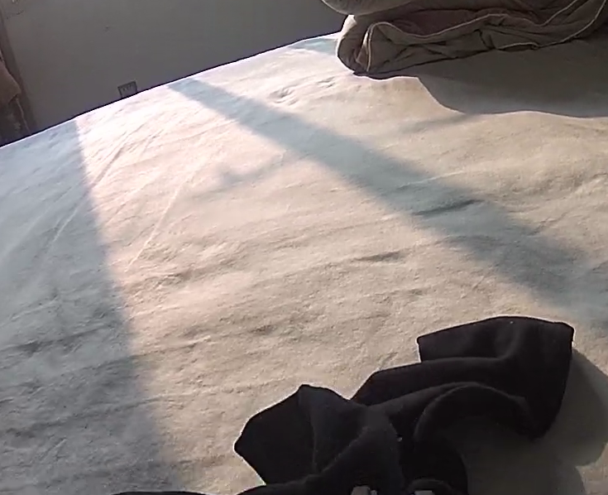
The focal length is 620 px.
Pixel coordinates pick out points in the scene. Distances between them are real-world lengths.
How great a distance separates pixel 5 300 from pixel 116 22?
6.885 ft

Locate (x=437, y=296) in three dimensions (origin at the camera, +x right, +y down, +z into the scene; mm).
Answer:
(90, 33, 408)

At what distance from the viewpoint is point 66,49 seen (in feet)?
8.070

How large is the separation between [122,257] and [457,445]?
0.446m

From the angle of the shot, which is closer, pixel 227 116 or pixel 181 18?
pixel 227 116

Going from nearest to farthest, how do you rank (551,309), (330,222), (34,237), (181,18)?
1. (551,309)
2. (330,222)
3. (34,237)
4. (181,18)

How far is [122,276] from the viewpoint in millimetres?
592

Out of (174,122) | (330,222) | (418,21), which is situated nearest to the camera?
(330,222)

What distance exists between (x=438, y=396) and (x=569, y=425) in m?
0.071

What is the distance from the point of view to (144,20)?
2.427 meters

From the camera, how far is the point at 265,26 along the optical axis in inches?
95.94

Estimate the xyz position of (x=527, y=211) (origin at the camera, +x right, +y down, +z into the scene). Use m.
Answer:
(0.177, -0.032, 0.473)

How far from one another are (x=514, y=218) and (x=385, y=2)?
61.1 cm

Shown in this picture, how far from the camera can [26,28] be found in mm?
2411

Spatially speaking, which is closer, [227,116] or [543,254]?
[543,254]

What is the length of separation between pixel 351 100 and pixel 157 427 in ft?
2.044

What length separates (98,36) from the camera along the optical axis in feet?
8.018

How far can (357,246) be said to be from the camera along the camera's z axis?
1.641 feet

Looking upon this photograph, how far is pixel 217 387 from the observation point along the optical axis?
398 mm

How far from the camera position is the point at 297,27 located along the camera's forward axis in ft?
7.994

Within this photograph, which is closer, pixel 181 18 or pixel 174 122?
pixel 174 122

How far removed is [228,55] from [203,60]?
11.1 centimetres

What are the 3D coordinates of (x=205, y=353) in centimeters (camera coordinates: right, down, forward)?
(-7.2, 7.4, 43.5)
